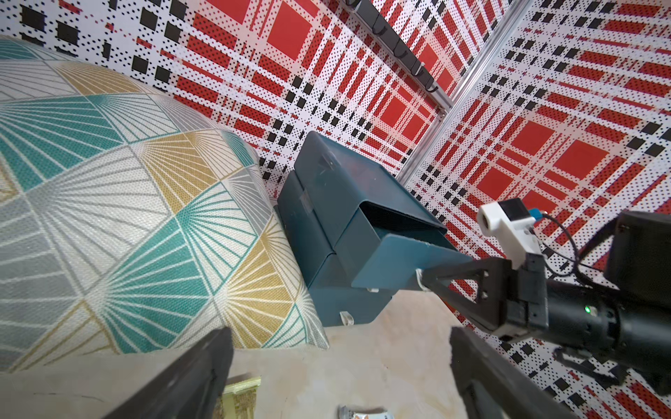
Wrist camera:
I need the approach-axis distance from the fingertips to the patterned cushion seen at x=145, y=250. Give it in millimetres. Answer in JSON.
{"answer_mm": 89}

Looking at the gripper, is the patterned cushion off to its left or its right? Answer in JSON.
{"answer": "left"}

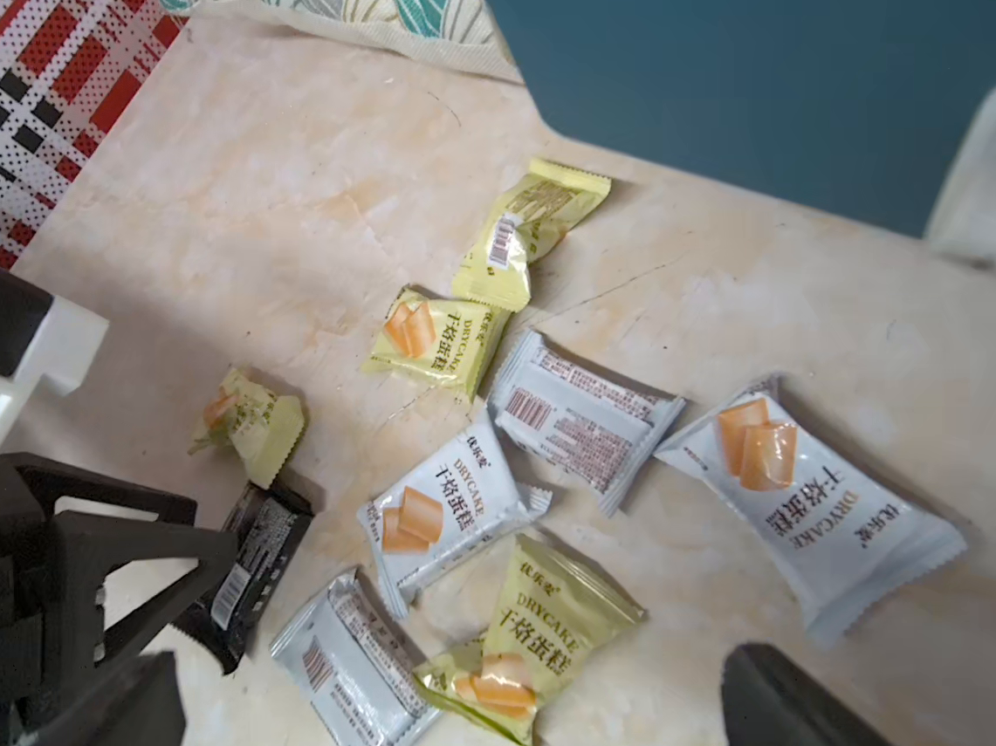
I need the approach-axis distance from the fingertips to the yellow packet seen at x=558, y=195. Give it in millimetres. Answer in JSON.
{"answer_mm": 234}

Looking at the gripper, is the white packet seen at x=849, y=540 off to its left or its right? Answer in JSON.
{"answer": "right"}

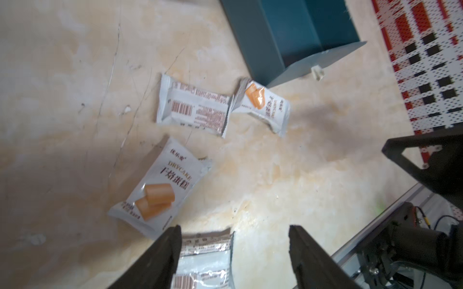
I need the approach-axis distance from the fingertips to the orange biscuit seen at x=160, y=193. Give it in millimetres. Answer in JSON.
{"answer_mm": 53}

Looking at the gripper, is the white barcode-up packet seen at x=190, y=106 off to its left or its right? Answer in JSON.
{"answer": "left"}

